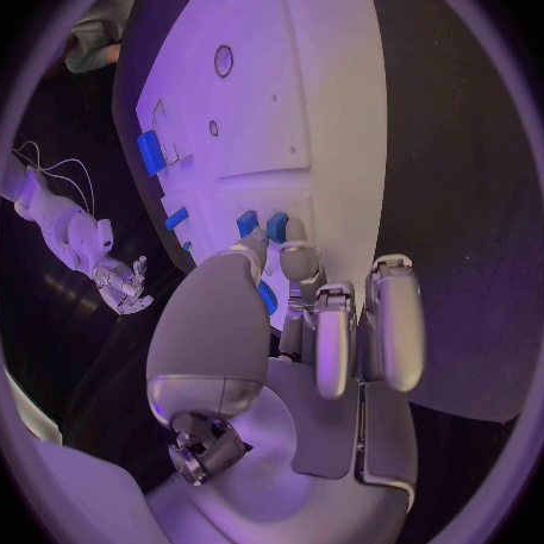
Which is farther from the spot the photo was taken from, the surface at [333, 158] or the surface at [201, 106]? surface at [201, 106]
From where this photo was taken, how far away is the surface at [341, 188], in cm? 10.2
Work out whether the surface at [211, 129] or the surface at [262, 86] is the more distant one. surface at [211, 129]
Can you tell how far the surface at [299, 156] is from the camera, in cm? 10.1
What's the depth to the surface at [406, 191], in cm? 7.7
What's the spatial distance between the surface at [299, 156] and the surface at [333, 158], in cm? 2.4
